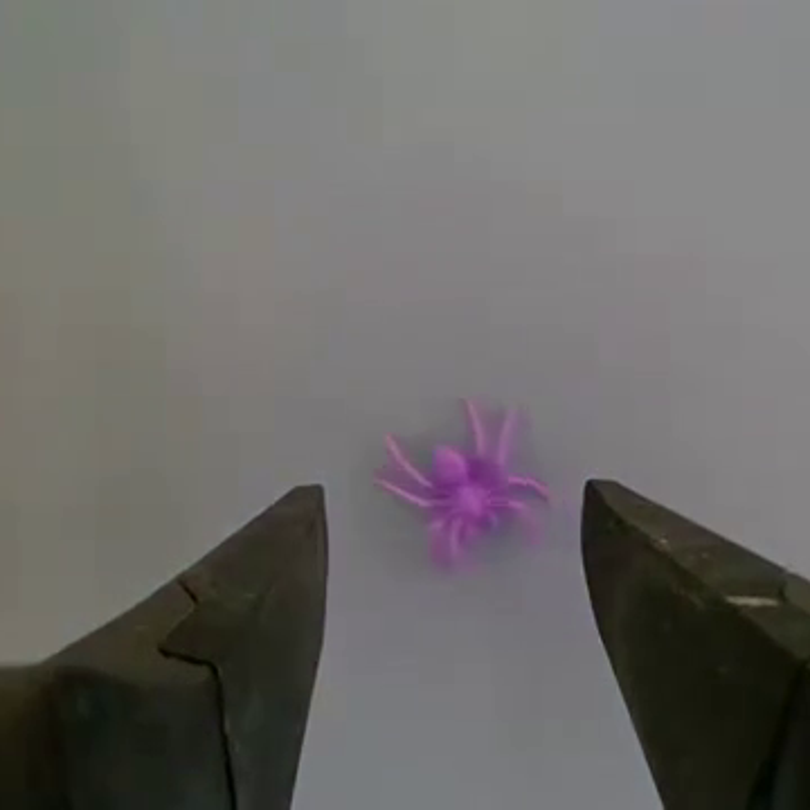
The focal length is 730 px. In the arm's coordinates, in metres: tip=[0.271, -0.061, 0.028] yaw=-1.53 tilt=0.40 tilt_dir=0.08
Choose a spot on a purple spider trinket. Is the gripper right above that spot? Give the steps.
Purple spider trinket: pixel (455, 489)
Spot straight below the gripper: (437, 505)
Gap right in the image ≈ 0.003 m
Gap up in the image ≈ 0.003 m
Image right, in the arm's axes = (cos(yaw), sin(yaw)) = (cos(-1.53), sin(-1.53)) = (0.041, -0.999)
Image up, in the arm's axes = (-sin(yaw), cos(yaw)) = (0.999, 0.041)
Move = gap right × image right + gap up × image up = 0.003 × (0.041, -0.999) + 0.003 × (0.999, 0.041) = (0.003, -0.003) m
New position = tip + move = (0.271, -0.061) + (0.003, -0.003) = (0.274, -0.064) m
Distance to move = √(0.003² + (-0.003)²) = 0.004 m
Lined up (within 0.02 m)? 0.004 < 0.02, so yes
